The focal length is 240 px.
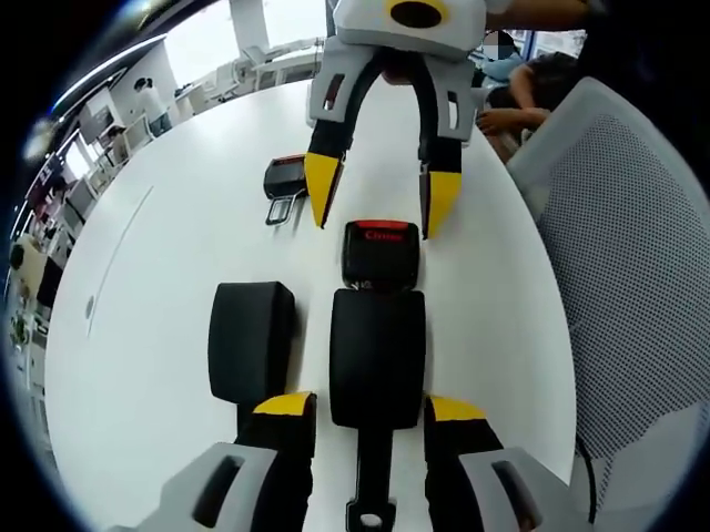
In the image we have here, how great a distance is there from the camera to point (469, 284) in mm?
160

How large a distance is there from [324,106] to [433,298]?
0.481 feet

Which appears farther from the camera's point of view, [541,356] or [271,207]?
[271,207]

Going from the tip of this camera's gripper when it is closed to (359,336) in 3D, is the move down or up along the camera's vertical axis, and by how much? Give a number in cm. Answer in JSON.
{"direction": "up", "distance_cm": 3.2}

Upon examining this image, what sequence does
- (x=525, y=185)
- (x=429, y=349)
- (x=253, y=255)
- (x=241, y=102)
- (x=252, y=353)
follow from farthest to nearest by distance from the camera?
1. (x=241, y=102)
2. (x=525, y=185)
3. (x=253, y=255)
4. (x=429, y=349)
5. (x=252, y=353)

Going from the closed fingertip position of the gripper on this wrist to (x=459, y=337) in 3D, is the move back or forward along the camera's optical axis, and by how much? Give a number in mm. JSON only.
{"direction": "forward", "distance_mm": 28}

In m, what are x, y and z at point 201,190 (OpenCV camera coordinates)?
(-0.207, -0.117, 0.229)

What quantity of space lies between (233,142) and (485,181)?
1.178ft

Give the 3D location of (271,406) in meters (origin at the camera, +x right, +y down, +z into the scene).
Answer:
(-0.041, 0.054, 0.087)

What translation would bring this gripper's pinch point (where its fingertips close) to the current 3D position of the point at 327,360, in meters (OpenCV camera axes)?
(-0.027, -0.010, 0.025)

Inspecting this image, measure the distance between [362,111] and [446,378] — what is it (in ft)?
1.195

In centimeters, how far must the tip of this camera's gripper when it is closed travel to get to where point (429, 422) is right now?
4.4

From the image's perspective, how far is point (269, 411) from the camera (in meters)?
0.083

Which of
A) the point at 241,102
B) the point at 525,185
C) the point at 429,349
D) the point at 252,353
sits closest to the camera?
the point at 252,353

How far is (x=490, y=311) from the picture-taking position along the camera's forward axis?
15.0 centimetres

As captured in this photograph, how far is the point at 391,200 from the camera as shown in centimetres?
19.8

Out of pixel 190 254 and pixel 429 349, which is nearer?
pixel 429 349

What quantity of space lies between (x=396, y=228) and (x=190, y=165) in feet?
1.179

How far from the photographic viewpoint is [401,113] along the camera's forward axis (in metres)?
0.285

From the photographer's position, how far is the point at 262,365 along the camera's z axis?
0.114 metres

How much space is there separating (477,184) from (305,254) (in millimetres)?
183

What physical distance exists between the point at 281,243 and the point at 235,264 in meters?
0.043

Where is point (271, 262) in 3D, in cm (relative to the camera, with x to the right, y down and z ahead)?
(-7.3, -1.6, 17.4)

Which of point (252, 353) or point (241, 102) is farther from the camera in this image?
point (241, 102)

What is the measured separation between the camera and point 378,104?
1.000 feet

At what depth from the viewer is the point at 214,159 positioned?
0.261 metres

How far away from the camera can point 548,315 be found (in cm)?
14.5
